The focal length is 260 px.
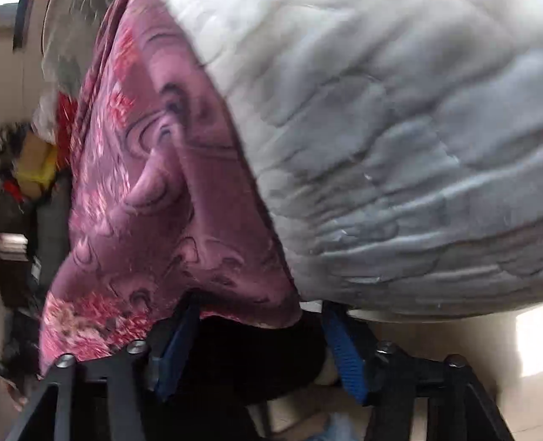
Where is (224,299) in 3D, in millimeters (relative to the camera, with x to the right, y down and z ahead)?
(-20, 34, 106)

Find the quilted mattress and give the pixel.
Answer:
(401, 130)

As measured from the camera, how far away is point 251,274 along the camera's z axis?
9.5cm

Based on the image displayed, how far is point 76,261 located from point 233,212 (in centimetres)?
7.2

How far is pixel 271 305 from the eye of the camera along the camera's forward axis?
101 millimetres

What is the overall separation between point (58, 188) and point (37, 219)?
0.14 metres

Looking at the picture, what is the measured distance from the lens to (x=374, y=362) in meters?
0.07

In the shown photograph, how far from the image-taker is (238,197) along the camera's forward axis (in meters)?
0.09

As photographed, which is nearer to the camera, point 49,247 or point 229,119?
point 229,119

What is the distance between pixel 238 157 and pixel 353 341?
7.5 centimetres

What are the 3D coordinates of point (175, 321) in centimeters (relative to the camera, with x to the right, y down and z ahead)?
(-3.7, 3.9, 9.0)

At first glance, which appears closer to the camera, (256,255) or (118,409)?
(118,409)

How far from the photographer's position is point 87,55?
14.90 inches

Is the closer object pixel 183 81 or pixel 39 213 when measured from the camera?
pixel 183 81

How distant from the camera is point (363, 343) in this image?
79 mm

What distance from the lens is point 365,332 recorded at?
85 millimetres

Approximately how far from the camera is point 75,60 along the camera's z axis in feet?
1.26

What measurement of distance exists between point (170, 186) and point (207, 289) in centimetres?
4.6
